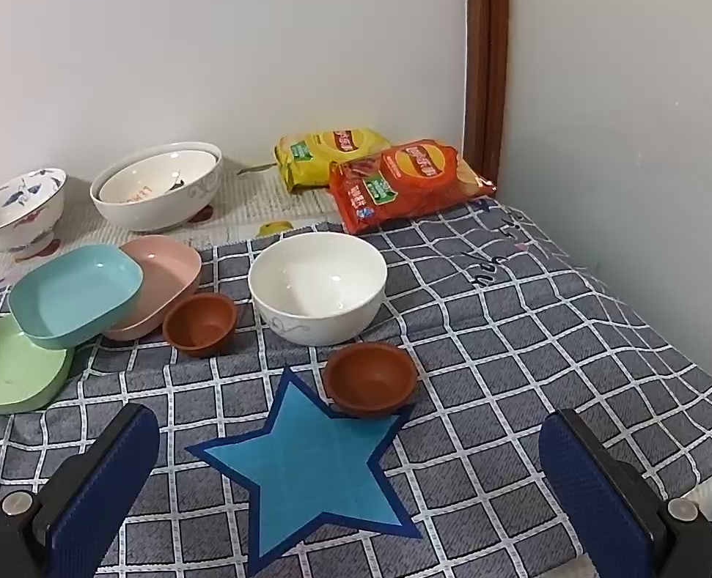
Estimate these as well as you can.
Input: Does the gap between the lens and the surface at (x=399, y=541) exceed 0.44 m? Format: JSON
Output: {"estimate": false}
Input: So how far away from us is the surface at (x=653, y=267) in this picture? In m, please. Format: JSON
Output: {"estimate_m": 0.474}
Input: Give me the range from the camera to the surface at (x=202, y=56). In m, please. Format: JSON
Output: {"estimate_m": 0.591}
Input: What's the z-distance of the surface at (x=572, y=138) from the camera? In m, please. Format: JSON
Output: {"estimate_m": 0.567}
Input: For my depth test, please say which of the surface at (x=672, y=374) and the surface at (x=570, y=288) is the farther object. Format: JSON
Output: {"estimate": "surface at (x=570, y=288)"}
